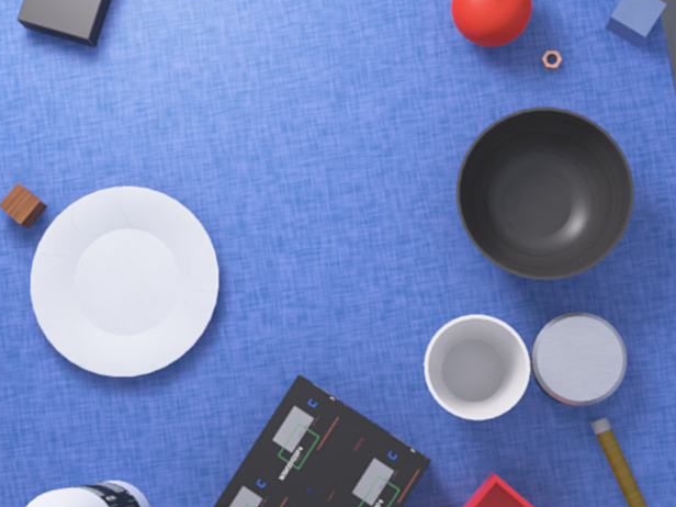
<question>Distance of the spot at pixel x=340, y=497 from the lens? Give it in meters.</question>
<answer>1.18 meters</answer>
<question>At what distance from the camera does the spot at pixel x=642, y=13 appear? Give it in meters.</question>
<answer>1.24 meters</answer>
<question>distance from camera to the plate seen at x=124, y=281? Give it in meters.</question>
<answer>1.27 meters</answer>
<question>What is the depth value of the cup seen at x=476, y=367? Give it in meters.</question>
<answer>1.24 meters</answer>
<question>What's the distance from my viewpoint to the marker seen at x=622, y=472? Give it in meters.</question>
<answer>1.21 meters</answer>
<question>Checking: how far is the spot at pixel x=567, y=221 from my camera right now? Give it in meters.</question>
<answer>1.25 meters</answer>
